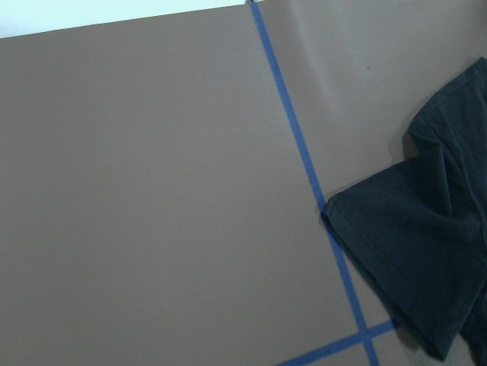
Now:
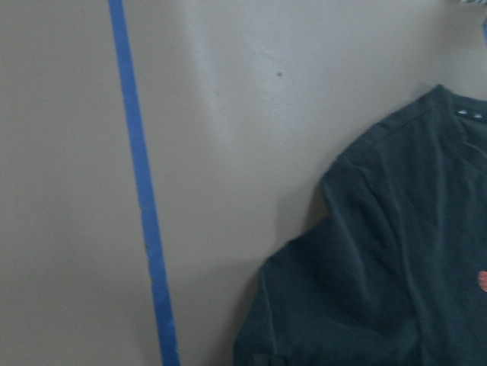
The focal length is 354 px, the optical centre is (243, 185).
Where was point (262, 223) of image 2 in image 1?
[372, 164]
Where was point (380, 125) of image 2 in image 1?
[440, 93]
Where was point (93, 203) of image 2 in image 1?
[278, 160]
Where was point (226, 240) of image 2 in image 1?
[352, 175]
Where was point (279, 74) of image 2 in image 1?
[368, 67]
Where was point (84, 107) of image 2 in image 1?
[261, 107]
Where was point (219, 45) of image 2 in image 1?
[328, 54]
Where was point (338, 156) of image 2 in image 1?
[414, 117]
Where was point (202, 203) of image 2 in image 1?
[336, 155]
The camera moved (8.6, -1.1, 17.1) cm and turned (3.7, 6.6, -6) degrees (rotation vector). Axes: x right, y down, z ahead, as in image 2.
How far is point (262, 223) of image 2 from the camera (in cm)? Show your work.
Match in image 1: (372, 164)
Lens distortion: small
Without the rotation = (372, 164) rotated by (-3.7, -6.6, 6) degrees = (328, 198)
Shift in x = 328 - 262 = 66 px
Pixels from centre = 328 - 243 = 85 px
Depth = (focal length × move right - pixels from centre × move ahead) / shift = (354 × 8.6 - 85 × 17.1) / 66 = (3044.4 - 1453.5) / 66 = 1590.9 / 66 = 24.1 cm
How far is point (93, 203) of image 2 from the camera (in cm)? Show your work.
Match in image 1: (278, 160)
Lens distortion: small
Without the rotation = (278, 160) rotated by (-3.7, -6.6, 6) degrees = (238, 185)
Shift in x = 238 - 93 = 145 px
Pixels from centre = 238 - 243 = -5 px
Depth = (focal length × move right - pixels from centre × move ahead) / shift = (354 × 8.6 - (-5) × 17.1) / 145 = (3044.4 - (-85.5)) / 145 = 3129.9 / 145 = 21.6 cm
